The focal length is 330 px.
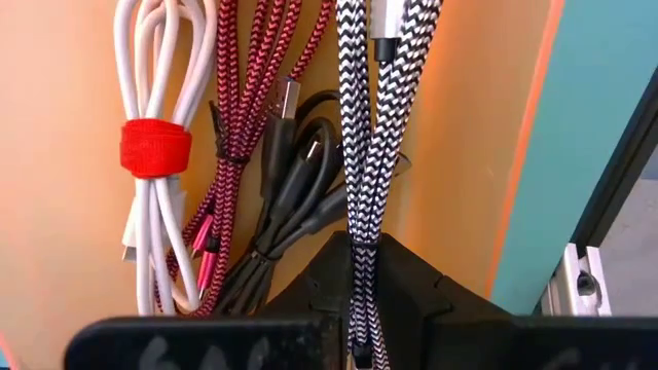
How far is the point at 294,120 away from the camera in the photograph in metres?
0.12

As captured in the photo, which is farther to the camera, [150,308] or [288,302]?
[150,308]

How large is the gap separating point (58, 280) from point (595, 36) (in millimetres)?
264

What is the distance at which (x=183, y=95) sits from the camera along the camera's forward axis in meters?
0.11

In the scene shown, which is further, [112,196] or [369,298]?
[112,196]

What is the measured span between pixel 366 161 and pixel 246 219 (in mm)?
77

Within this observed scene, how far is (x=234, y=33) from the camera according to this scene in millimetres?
113

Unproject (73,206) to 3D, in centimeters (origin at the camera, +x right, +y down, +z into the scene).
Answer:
(-11.9, 0.8, 15.2)

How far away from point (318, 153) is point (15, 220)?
5.65 inches

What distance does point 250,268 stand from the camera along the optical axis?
140mm

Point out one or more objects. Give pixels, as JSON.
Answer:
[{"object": "grey braided cable", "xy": [359, 269]}]

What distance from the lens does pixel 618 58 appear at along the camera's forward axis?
13.6 cm

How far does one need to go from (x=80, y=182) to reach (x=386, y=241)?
0.14m

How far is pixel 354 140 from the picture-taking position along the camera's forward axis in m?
0.09

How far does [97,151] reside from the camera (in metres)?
0.15

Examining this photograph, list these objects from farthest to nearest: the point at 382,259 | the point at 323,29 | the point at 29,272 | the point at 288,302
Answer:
the point at 29,272
the point at 323,29
the point at 382,259
the point at 288,302

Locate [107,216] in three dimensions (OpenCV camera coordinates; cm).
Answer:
(-10.6, 1.3, 15.5)

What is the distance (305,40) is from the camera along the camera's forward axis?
4.84 inches
